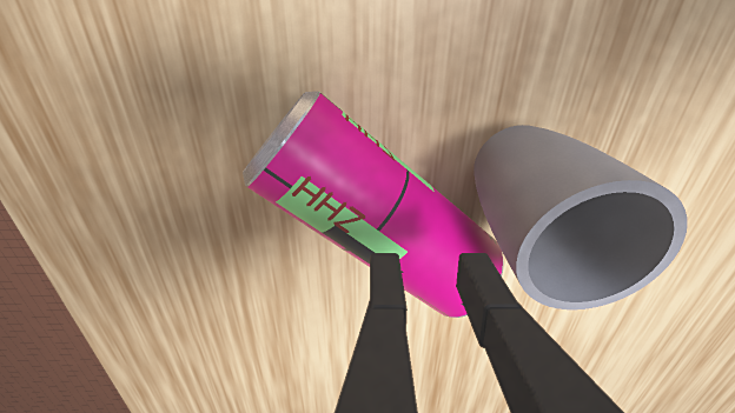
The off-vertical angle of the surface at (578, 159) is 1 degree.
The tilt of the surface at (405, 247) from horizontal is 10 degrees.
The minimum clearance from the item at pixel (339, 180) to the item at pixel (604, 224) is 7 millimetres.
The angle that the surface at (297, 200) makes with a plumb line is 74 degrees.
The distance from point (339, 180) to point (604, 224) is 122 millimetres.
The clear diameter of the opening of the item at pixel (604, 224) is 52 millimetres.
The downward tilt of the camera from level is 57 degrees.
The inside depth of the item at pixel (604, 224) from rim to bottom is 72 millimetres.
